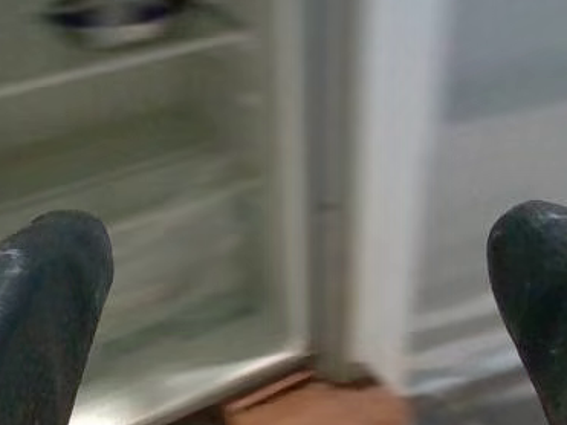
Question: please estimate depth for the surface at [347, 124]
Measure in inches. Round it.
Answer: 24 in

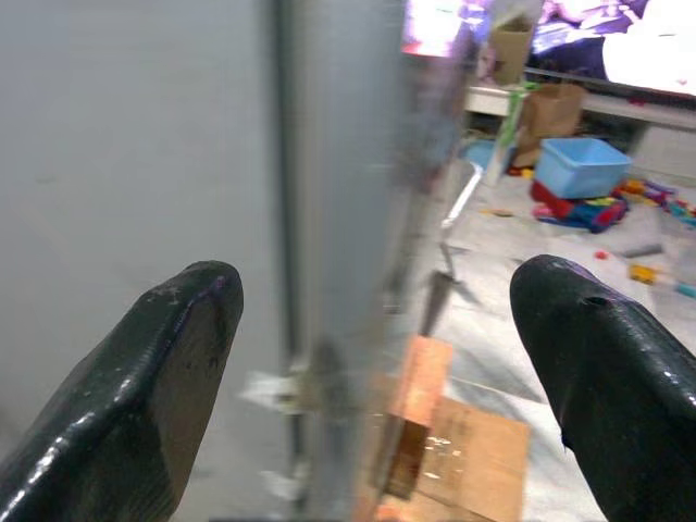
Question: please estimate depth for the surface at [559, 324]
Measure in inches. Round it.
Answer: 3 in

